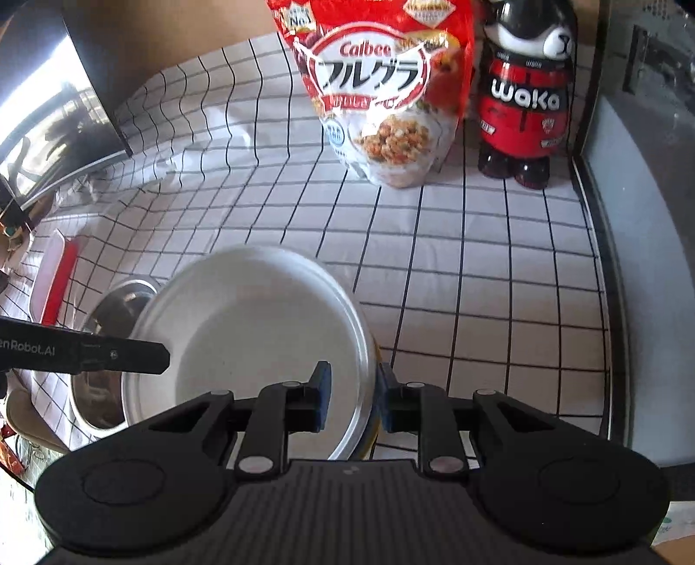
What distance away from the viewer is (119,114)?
0.443 m

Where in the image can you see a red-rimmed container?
[54, 278]

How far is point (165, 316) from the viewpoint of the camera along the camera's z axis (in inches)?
6.62

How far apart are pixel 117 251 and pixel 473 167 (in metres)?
0.535

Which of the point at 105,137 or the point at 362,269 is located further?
the point at 105,137

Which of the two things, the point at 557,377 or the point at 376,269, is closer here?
the point at 557,377

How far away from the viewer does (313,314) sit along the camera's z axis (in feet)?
0.521

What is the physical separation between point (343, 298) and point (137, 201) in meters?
0.503

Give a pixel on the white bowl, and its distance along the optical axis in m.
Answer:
[252, 330], 0.171 m

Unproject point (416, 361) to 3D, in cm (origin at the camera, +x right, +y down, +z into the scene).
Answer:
(5.4, 5.6, 25.9)

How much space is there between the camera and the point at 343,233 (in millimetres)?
341

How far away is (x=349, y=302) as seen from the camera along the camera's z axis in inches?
5.76

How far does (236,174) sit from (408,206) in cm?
27.0

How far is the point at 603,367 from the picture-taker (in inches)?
8.38

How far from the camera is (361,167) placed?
353 millimetres

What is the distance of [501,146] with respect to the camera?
0.284 meters

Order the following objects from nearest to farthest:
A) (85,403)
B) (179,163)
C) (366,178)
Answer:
(85,403), (366,178), (179,163)

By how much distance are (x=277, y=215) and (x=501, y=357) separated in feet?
0.950

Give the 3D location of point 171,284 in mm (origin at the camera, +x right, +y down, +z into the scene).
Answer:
(-102, -5, 166)
